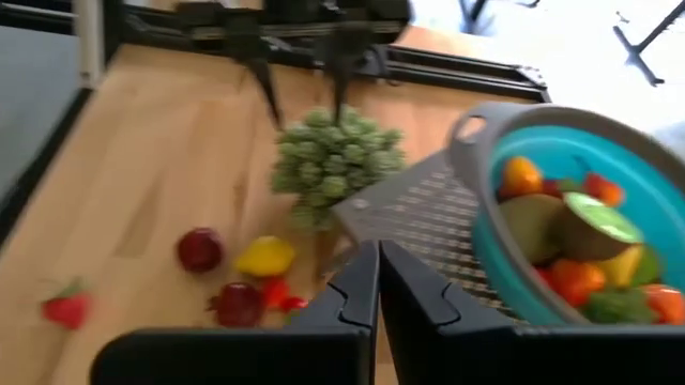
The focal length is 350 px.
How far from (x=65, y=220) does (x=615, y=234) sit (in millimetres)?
494

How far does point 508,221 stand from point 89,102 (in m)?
0.531

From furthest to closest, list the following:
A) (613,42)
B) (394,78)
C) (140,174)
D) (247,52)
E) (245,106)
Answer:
1. (613,42)
2. (394,78)
3. (245,106)
4. (140,174)
5. (247,52)

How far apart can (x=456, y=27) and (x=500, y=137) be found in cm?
244.3

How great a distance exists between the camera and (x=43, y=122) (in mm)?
431

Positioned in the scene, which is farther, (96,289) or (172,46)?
(172,46)

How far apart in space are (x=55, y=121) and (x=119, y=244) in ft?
0.676

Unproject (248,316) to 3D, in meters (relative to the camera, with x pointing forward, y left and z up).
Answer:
(0.319, 0.093, -0.114)

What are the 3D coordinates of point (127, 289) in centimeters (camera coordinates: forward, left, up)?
(34.5, 22.2, -9.7)

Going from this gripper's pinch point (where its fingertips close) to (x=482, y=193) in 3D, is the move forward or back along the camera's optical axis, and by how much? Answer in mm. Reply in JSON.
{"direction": "forward", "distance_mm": 105}

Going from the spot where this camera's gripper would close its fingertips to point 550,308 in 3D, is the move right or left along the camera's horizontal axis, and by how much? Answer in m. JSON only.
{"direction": "right", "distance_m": 0.100}

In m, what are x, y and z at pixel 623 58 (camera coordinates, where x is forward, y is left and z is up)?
(2.561, -2.042, 1.005)

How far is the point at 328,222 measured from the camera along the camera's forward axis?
0.325m

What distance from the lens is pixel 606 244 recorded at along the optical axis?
0.208 metres

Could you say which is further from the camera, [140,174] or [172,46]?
[172,46]

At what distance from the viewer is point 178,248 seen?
345 mm

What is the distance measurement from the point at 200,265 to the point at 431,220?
0.227m

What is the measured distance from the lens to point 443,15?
2.400 meters

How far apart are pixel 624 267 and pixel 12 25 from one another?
80.7cm

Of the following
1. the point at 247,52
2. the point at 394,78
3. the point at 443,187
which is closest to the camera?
the point at 247,52

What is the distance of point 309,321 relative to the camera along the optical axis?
5.9 centimetres

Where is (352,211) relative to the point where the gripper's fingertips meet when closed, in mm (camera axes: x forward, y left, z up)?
(175, 8, 4)

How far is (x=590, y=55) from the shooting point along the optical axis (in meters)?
2.492

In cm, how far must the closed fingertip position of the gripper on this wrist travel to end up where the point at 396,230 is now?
17.4

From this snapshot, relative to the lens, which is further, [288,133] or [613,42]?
[613,42]

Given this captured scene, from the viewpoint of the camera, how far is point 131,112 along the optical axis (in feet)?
1.522

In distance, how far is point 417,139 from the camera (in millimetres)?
534
